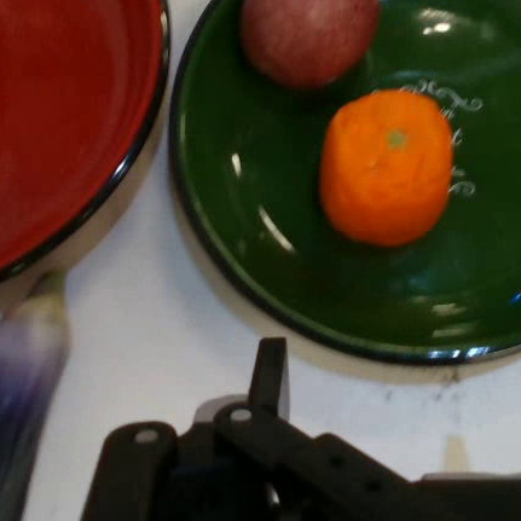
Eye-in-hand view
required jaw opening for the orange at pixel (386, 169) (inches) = 2.2
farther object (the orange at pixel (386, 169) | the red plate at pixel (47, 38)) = red plate
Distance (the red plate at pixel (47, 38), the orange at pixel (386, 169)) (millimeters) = 198
